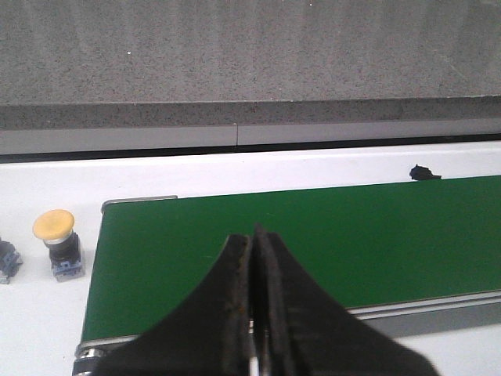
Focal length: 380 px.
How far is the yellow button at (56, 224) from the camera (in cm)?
36.1
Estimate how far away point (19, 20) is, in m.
0.685
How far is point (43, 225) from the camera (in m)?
0.380
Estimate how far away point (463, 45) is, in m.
0.716
